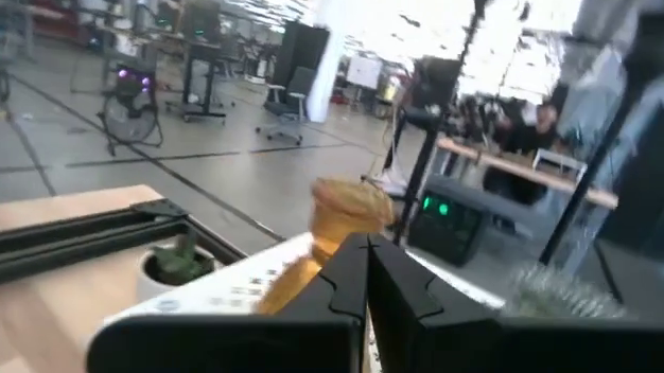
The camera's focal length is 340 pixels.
Query: Based on this photo, what's the distance between the point at (283, 219) and the point at (292, 98)? I need it in m.
Result: The point at (283, 219) and the point at (292, 98) are 2.47 metres apart.
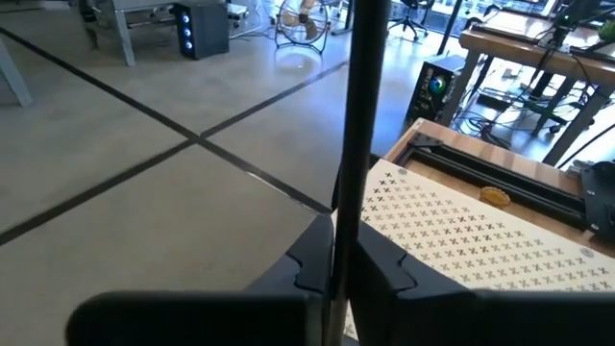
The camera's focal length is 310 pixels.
Query: Based on this photo, what's the distance between the point at (168, 148) and the point at (277, 27)? I need it in m.
Result: The point at (168, 148) and the point at (277, 27) are 2.54 metres apart.
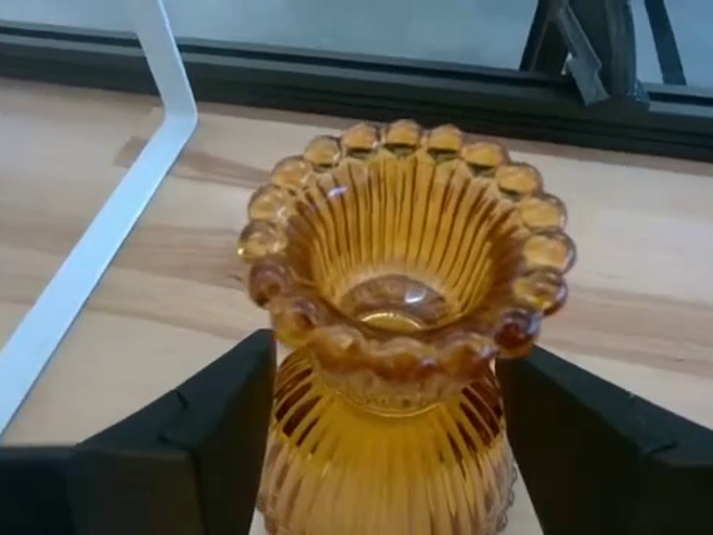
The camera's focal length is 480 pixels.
Query: Based on this photo, what's the distance between the point at (502, 269) and the point at (128, 437)? I need it in m.
Result: The point at (502, 269) and the point at (128, 437) are 0.06 metres apart.
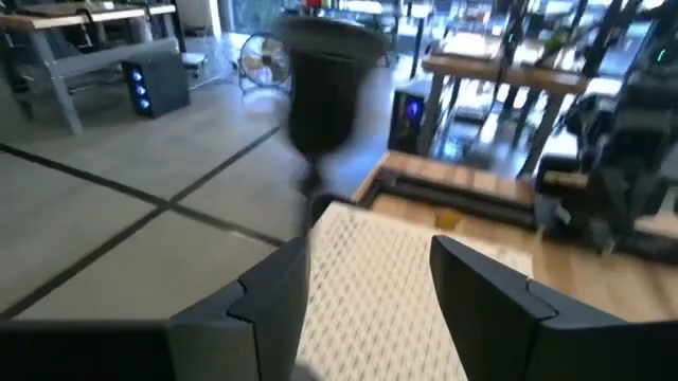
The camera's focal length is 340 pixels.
Query: Based on this photo, what's the distance between the point at (54, 159) and the point at (455, 121)? I need it in m.
Result: The point at (54, 159) and the point at (455, 121) are 3.25 metres apart.
